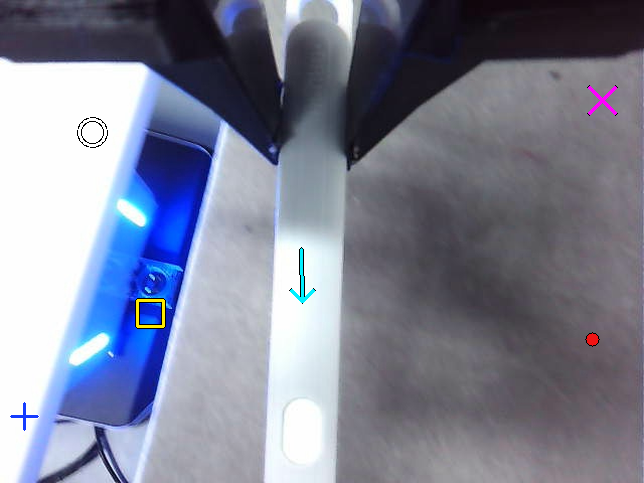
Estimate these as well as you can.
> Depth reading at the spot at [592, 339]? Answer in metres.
0.224 m
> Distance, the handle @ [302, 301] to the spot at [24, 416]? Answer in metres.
0.165 m
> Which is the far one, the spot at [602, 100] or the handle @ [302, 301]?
The spot at [602, 100]
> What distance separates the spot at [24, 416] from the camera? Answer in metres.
0.202 m
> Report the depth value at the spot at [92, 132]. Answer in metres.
0.216 m
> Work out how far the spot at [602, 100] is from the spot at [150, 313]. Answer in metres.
0.813 m
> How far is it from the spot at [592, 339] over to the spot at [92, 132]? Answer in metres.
0.260 m
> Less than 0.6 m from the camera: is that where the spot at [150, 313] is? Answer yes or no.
No
